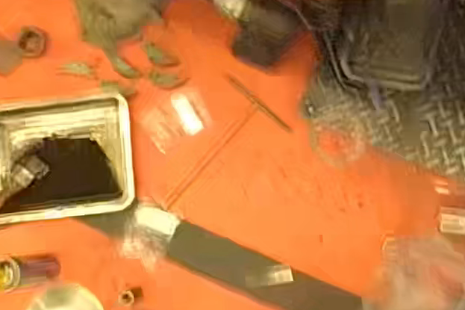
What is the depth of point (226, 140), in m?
1.208
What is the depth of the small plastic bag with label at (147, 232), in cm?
119.7
